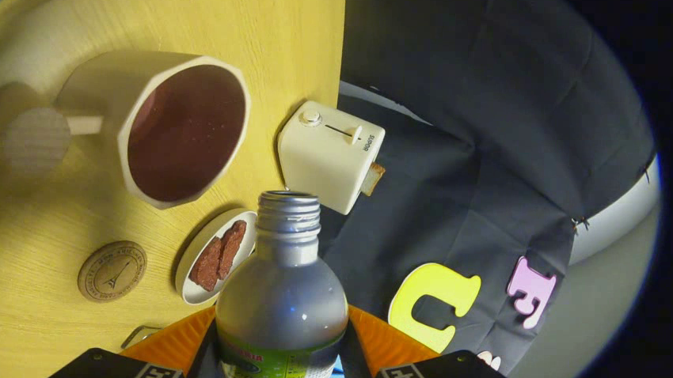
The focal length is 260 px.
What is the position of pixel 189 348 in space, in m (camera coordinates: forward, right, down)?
(0.075, -0.057, 0.076)

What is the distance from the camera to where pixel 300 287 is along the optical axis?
0.308 feet

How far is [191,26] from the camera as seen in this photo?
16.2cm

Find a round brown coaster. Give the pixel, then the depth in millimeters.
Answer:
(112,271), 174 millimeters

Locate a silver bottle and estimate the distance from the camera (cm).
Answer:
(282, 292), 9.0 cm

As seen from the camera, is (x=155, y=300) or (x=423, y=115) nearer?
(x=155, y=300)

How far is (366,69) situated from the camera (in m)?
0.851

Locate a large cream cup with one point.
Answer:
(183, 130)

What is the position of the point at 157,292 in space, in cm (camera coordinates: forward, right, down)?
(26.2, -23.5, 16.1)

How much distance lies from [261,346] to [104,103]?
5.02 inches

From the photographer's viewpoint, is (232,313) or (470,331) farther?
(470,331)

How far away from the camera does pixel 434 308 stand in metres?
0.682

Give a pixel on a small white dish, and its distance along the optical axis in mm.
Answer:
[214, 258], 342 mm

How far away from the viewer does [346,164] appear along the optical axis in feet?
1.319

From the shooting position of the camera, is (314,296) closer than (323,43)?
Yes

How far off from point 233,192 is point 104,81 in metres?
0.310

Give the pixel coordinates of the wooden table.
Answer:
[32,292]

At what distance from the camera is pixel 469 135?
89.9 centimetres

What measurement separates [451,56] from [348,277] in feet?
2.695

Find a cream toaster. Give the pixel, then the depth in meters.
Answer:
[329,153], 0.402 meters

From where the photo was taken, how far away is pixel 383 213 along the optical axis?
2.561 ft

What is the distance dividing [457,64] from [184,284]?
0.931 m

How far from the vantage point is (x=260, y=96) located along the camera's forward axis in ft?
1.060
